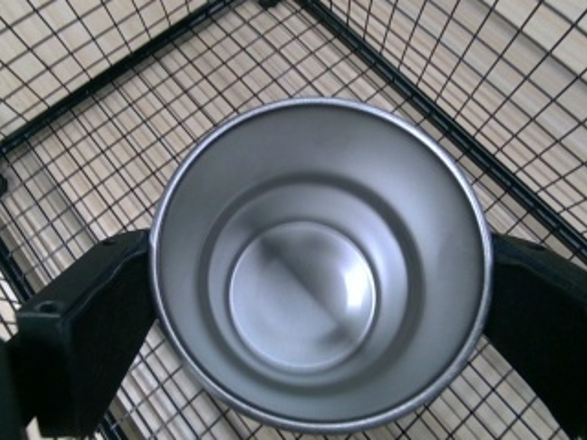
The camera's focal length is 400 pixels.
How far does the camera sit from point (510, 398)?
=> approx. 16.9 cm
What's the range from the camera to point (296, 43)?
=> approx. 21.9 cm
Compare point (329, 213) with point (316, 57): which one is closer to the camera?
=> point (329, 213)
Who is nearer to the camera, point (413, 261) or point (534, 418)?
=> point (413, 261)
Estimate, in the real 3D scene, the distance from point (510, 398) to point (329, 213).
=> approx. 13.1 cm
